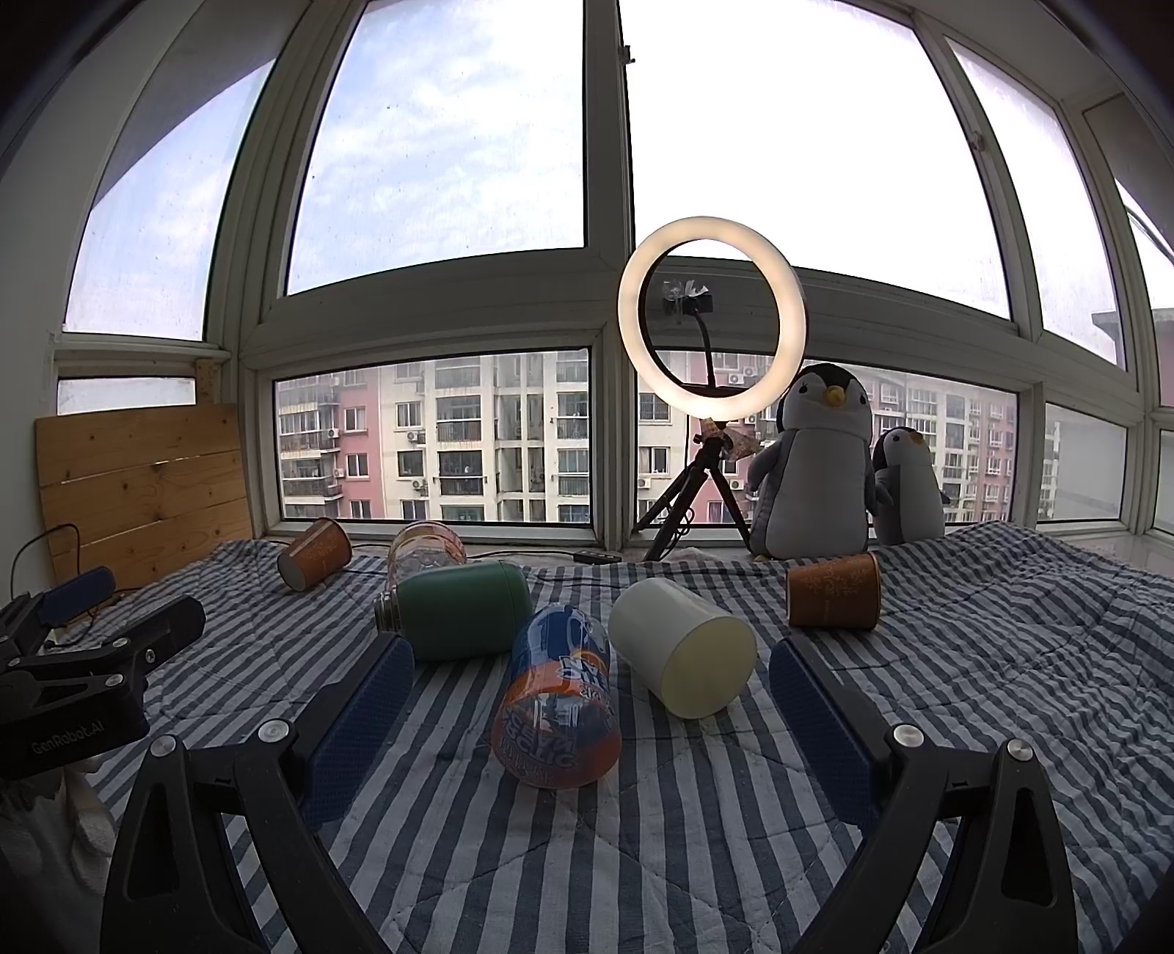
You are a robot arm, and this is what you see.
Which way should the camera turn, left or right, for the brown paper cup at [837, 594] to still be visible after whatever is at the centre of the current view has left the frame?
right
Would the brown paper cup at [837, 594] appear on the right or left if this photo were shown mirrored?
left
